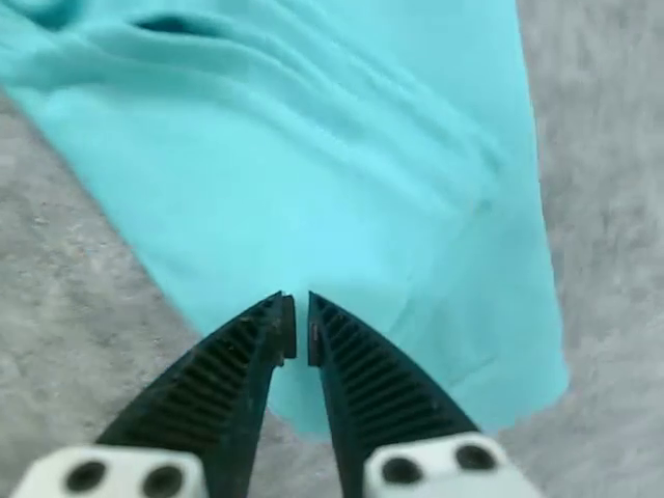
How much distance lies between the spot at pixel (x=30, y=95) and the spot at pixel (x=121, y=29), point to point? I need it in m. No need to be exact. The distance is about 0.03 meters.
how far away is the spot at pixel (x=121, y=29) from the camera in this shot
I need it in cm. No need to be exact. The camera is 12 centimeters from the spot at pixel (x=121, y=29).
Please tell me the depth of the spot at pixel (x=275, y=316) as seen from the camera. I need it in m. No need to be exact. Its depth is about 0.12 meters.
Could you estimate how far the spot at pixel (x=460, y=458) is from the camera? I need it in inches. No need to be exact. About 3 inches from the camera.
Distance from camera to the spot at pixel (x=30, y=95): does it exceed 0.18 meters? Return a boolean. False
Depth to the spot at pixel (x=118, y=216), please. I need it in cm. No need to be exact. 14 centimeters from the camera.
